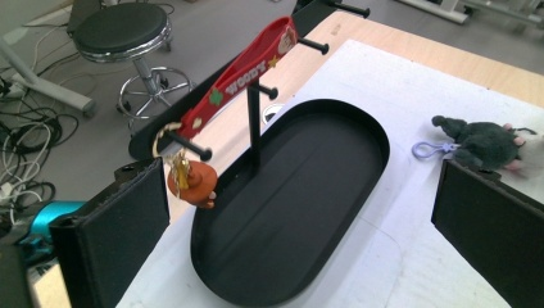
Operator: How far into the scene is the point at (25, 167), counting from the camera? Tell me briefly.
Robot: Maybe 111.2 centimetres.
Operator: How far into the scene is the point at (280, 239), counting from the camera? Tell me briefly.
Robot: Maybe 32.1 centimetres.
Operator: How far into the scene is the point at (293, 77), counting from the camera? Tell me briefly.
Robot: Maybe 51.5 centimetres.
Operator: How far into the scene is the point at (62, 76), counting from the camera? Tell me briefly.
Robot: Maybe 145.9 centimetres.
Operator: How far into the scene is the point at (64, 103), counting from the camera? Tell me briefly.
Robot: Maybe 127.1 centimetres.
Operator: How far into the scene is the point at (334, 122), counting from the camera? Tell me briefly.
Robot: Maybe 42.3 centimetres.
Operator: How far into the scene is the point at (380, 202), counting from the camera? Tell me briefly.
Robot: Roughly 34.8 centimetres from the viewpoint.
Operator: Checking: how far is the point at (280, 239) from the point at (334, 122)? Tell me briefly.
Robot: Around 19.7 centimetres, point to point.
